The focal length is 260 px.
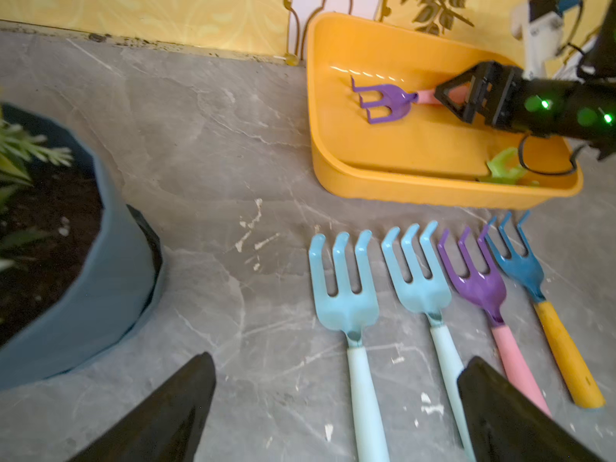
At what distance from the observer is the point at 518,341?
273 mm

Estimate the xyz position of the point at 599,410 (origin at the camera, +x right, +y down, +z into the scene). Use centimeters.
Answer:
(31.7, 18.4, 25.6)

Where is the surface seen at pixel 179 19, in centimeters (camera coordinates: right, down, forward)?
(-17.1, -26.8, 35.9)

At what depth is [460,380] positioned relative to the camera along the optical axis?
0.092 meters

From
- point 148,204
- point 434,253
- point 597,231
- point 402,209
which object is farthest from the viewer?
point 597,231

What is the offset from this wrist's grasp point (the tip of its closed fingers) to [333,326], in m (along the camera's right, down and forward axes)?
(0.016, 0.036, 0.147)

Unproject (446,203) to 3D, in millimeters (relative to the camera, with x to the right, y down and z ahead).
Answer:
(175, -33, 309)

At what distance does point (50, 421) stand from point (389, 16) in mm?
550

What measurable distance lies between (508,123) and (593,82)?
0.070m

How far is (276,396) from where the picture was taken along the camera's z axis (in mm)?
224

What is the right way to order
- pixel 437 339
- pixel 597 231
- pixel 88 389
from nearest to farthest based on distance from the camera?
pixel 88 389 → pixel 437 339 → pixel 597 231

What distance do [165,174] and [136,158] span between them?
3.4cm

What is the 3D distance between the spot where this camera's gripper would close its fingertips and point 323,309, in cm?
15.6

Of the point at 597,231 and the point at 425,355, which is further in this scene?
the point at 597,231

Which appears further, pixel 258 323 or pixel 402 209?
pixel 402 209

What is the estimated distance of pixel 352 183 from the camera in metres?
0.265

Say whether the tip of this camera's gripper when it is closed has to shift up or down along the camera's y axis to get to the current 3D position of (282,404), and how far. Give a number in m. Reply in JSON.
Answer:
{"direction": "down", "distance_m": 0.088}

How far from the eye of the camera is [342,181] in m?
0.268

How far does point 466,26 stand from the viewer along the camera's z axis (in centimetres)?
39.1

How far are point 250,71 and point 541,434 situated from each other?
423 millimetres

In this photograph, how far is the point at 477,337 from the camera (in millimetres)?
268

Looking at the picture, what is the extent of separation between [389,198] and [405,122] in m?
0.150

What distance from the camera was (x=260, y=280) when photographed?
25.9cm

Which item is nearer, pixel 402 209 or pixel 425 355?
pixel 425 355

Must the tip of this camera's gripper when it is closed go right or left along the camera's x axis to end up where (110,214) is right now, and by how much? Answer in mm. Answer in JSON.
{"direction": "left", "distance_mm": 105}

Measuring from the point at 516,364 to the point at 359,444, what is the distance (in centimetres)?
17.7

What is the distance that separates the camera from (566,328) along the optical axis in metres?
0.287
